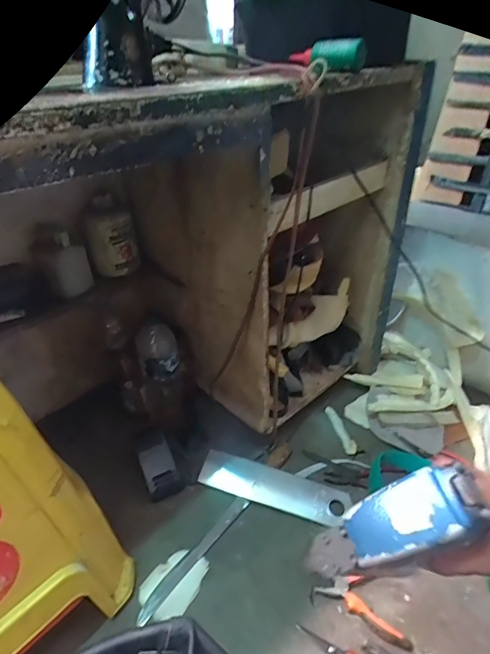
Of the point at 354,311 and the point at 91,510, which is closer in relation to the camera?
the point at 91,510

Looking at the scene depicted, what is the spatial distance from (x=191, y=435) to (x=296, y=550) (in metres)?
0.329

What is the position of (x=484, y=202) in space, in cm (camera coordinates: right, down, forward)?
(80.7, -41.8, 137.0)

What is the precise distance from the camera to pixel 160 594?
67.5cm

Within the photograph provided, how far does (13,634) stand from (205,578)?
0.954 ft

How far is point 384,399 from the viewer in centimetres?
96.1

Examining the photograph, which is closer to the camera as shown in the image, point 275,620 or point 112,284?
point 275,620

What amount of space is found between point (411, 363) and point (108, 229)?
0.893 m

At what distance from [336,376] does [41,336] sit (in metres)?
0.706

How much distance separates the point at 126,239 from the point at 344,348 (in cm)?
59.1

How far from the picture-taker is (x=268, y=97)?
50.1 centimetres

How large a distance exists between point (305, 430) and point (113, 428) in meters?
0.463

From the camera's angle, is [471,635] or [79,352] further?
[79,352]

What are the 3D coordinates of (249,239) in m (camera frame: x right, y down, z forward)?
(0.006, -0.138, 0.645)

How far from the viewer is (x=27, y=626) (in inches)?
21.59

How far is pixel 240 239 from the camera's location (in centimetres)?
65.3

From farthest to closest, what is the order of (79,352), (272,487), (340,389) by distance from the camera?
(340,389) > (79,352) > (272,487)

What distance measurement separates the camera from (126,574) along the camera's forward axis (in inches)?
26.99

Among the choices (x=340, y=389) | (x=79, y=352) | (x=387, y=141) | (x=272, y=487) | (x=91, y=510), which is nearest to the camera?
(x=91, y=510)

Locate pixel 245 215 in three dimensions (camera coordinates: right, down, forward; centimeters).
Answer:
(0.1, -16.9, 61.9)

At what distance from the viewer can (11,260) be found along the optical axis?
78.8 cm

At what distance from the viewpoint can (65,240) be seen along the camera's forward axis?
0.742 meters

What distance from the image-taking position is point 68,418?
98.4 centimetres
